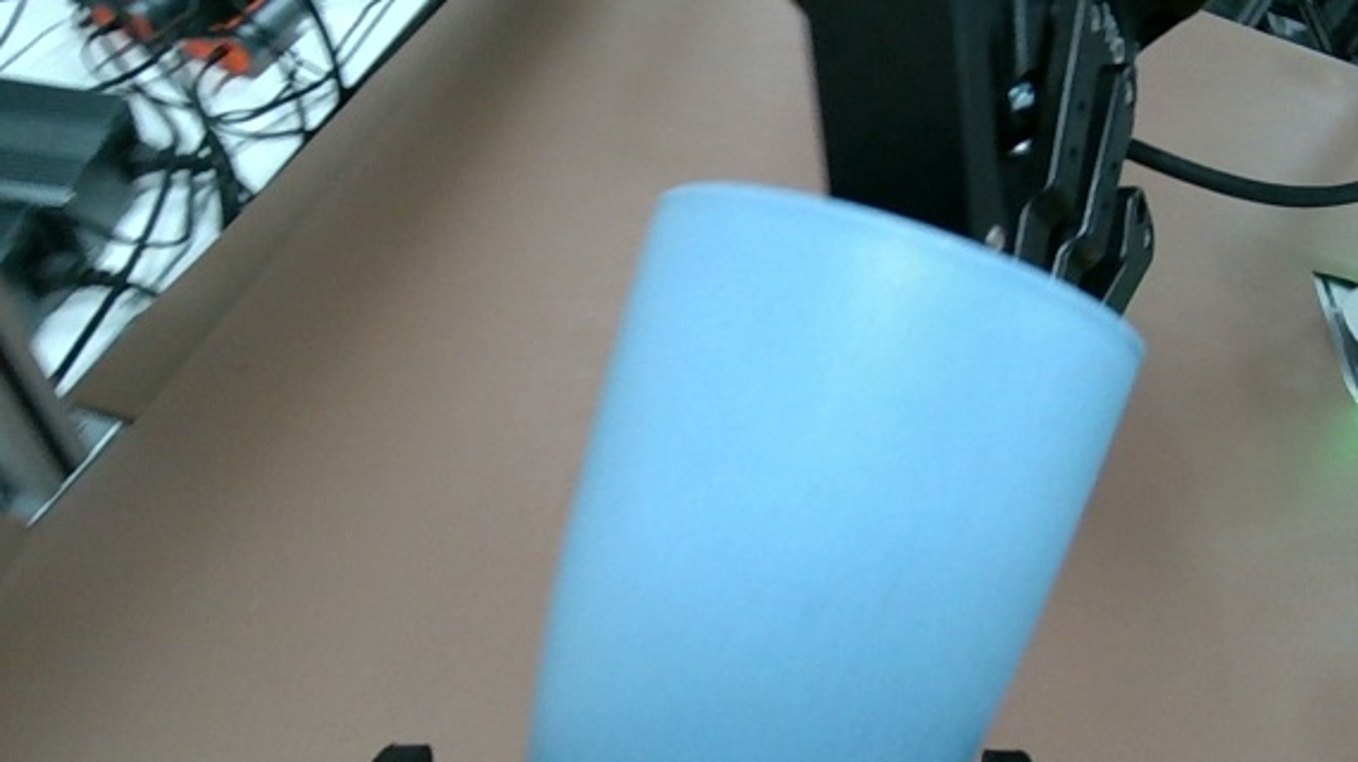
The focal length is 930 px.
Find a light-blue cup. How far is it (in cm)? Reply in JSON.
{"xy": [861, 413], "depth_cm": 14.0}
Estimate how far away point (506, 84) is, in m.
0.82
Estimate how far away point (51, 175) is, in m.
0.55
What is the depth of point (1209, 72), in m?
1.18
